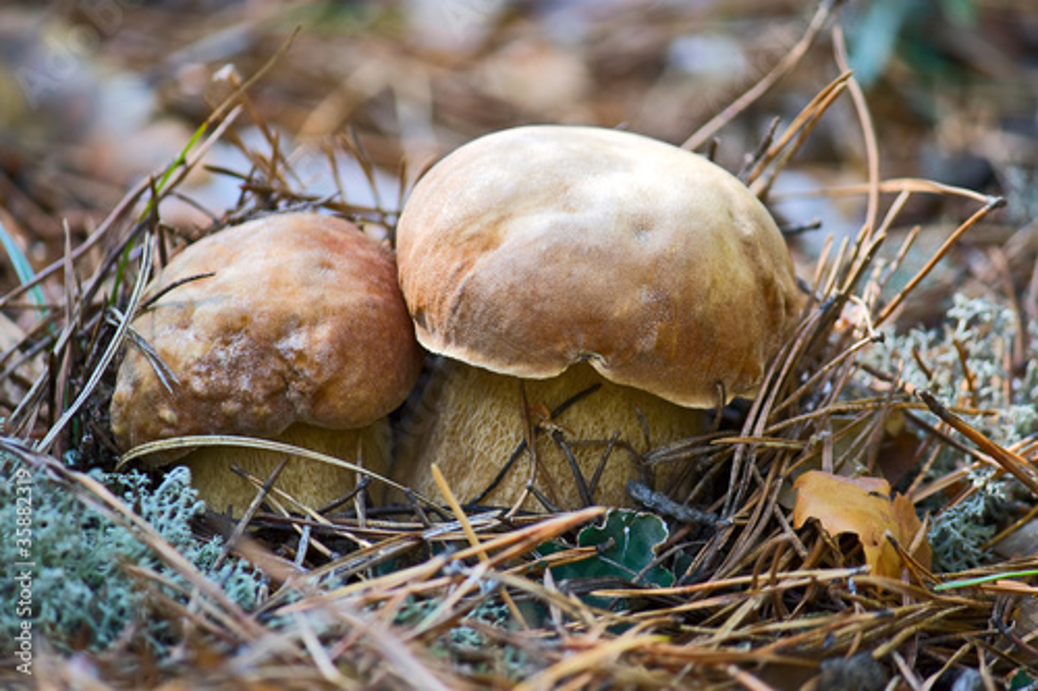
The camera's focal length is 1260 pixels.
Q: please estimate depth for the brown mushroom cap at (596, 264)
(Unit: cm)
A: The brown mushroom cap at (596, 264) is at a depth of 23.8 cm.
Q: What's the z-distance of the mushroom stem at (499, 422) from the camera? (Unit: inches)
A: Looking through the camera, the mushroom stem at (499, 422) is about 10.7 in away.
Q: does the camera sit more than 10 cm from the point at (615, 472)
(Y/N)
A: Y.
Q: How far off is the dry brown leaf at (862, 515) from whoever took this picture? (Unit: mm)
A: From the lens, the dry brown leaf at (862, 515) is about 247 mm away.
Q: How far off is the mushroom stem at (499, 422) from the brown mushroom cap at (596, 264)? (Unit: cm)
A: A string stretched from the brown mushroom cap at (596, 264) to the mushroom stem at (499, 422) would measure 4.9 cm.
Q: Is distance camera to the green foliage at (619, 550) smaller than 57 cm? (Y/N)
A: Y.
